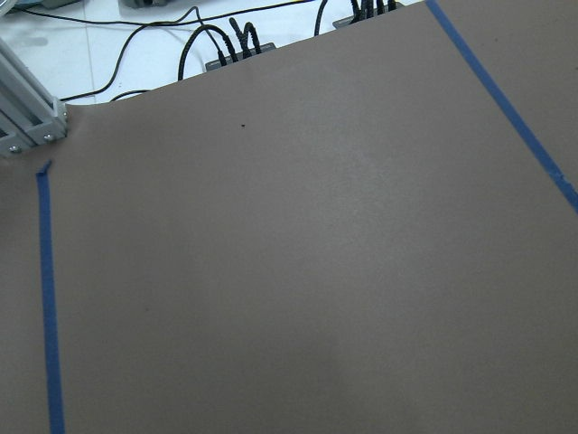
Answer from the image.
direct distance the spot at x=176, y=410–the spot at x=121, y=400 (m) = 0.040
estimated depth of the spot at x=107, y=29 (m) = 0.622
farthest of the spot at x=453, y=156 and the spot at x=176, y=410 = spot at x=453, y=156
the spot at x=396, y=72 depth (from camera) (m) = 0.382
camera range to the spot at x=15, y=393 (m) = 0.293
